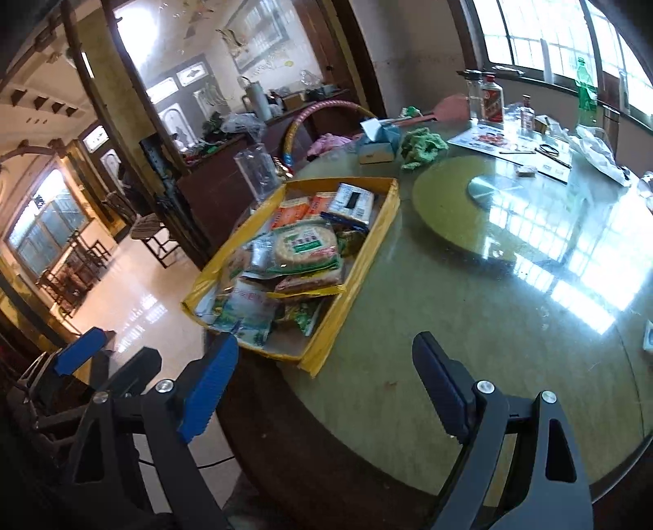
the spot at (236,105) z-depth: 1254 mm
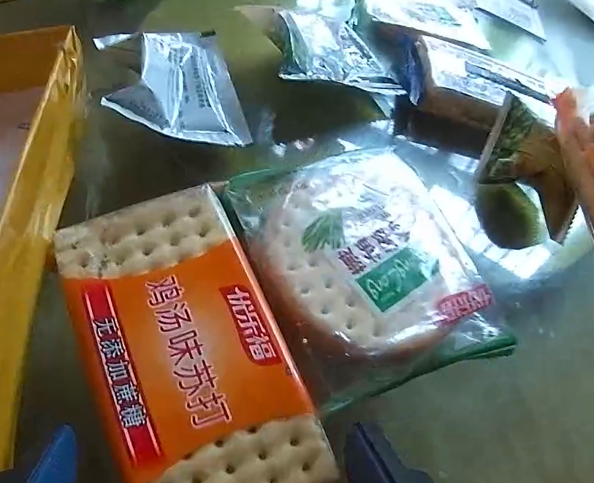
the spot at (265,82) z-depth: 230 mm
